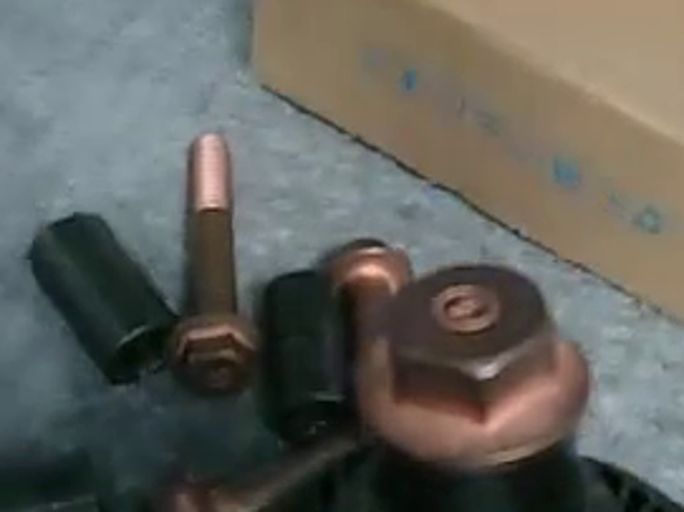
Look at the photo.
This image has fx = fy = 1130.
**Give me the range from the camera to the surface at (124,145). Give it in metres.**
0.289 meters.

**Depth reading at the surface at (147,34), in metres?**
0.319 meters.

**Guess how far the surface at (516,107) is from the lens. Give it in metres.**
0.259 meters.

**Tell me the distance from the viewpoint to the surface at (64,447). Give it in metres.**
0.231 meters.

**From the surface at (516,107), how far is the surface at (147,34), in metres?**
0.111 meters.

